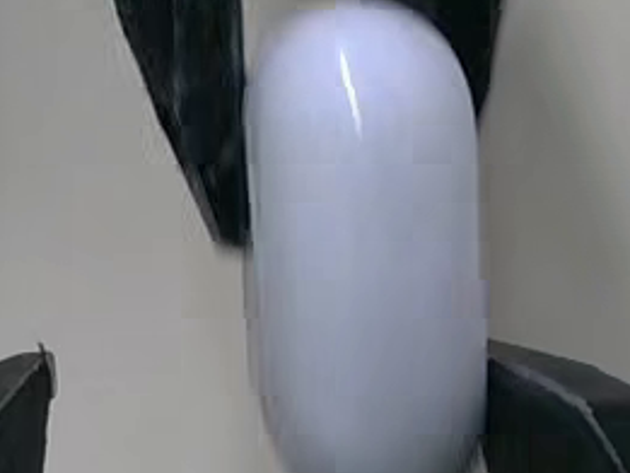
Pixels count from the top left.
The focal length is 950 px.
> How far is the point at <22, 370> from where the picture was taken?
around 0.084 meters
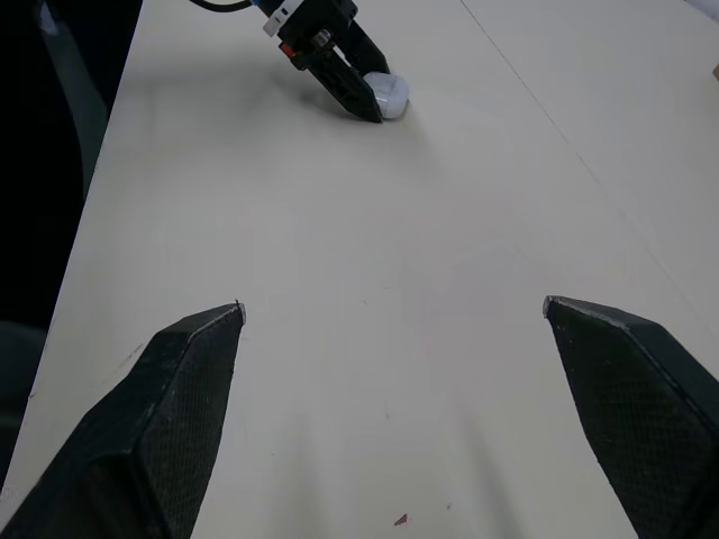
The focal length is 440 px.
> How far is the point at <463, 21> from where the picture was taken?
around 0.523 meters
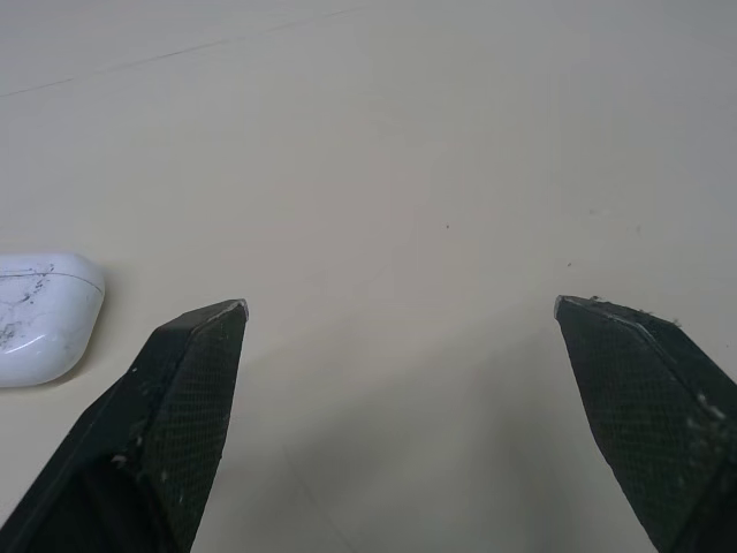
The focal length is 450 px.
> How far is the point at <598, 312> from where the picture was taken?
around 0.084 meters
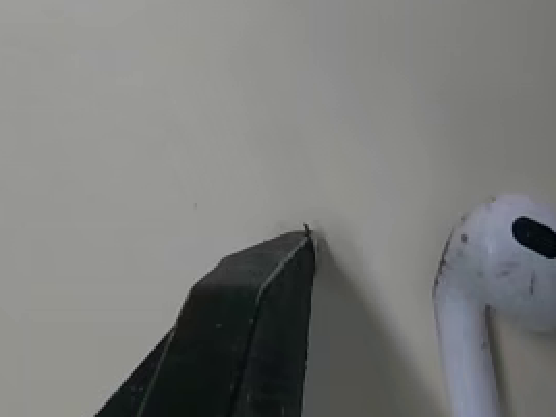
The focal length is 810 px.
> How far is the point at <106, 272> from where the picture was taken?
around 0.112 meters
